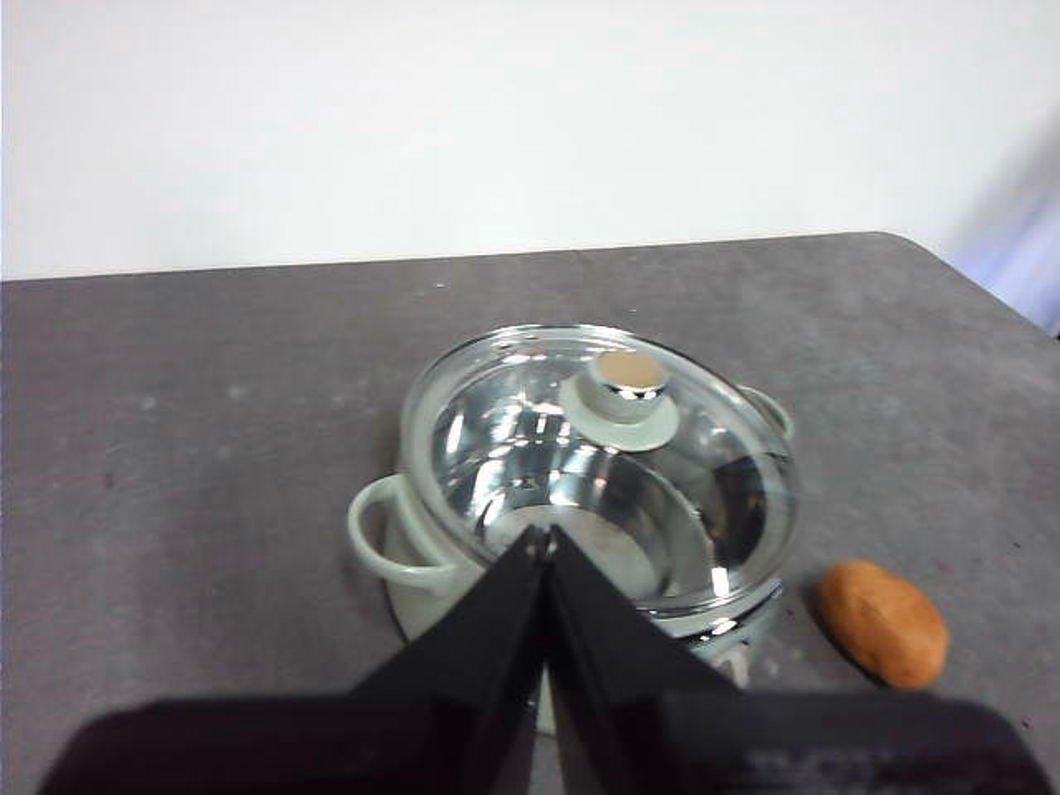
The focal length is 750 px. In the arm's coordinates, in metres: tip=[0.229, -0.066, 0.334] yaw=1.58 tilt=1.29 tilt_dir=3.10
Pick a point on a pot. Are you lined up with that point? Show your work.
Pot: at (580, 497)
Where the gripper would land if lowered straight down: below the image
Offset right in the image ~ 0.077 m
Offset up in the image ~ 0.319 m
Image right, in the arm's axes = (cos(yaw), sin(yaw)) = (cos(1.58), sin(1.58)) = (-0.009, 1.000)
Image up, in the arm's axes = (-sin(yaw), cos(yaw)) = (-1.000, -0.009)
Move = offset right * image right + offset up * image up = 0.077 * (-0.009, 1.000) + 0.319 * (-1.000, -0.009) = (-0.320, 0.074) m
Target = tip + move = (0.229, -0.066) + (-0.320, 0.074) = (-0.091, 0.008) m
Distance to move = sqrt((-0.320)**2 + 0.074**2) = 0.328 m
Lined up (within 0.02 m)? 0.328 >= 0.02, so no
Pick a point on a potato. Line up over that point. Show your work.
Potato: at (885, 620)
Where the gripper would land if lowered straight down: below the image
Offset right in the image ~ 0.273 m
Offset up in the image ~ 0.220 m
Image right, in the arm's axes = (cos(yaw), sin(yaw)) = (cos(1.58), sin(1.58)) = (-0.009, 1.000)
Image up, in the arm's axes = (-sin(yaw), cos(yaw)) = (-1.000, -0.009)
Move = offset right * image right + offset up * image up = 0.273 * (-0.009, 1.000) + 0.220 * (-1.000, -0.009) = (-0.222, 0.271) m
Target = tip + move = (0.229, -0.066) + (-0.222, 0.271) = (0.007, 0.205) m
Distance to move = sqrt((-0.222)**2 + 0.271**2) = 0.350 m
Lined up already (within 0.02 m)? 0.350 >= 0.02, so no
